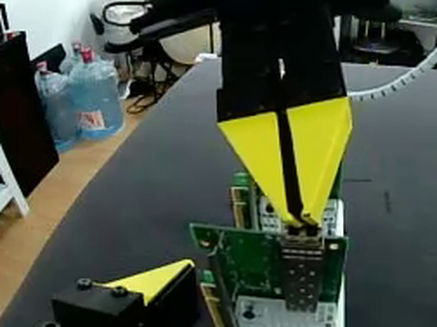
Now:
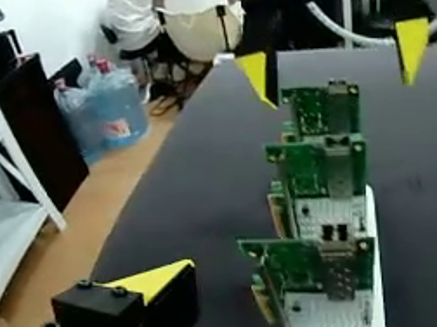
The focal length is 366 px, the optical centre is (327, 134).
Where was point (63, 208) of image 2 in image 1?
[28, 193]
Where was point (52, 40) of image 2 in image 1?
[41, 24]
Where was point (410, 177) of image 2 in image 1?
[381, 194]
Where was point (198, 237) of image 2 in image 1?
[155, 228]
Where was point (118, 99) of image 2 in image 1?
[97, 90]
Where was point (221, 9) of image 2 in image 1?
hidden
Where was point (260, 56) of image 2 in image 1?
moved
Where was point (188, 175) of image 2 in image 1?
[153, 167]
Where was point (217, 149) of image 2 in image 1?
[186, 145]
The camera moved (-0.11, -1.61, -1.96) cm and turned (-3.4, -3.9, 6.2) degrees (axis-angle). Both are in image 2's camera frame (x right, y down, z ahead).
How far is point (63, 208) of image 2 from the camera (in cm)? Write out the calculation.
In image 1: (28, 193)
Lens distortion: too large to triangulate
Depth ≈ 143.4 cm
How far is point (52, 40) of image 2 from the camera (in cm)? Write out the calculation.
In image 1: (41, 24)
Lens distortion: too large to triangulate
Depth ≈ 178.7 cm
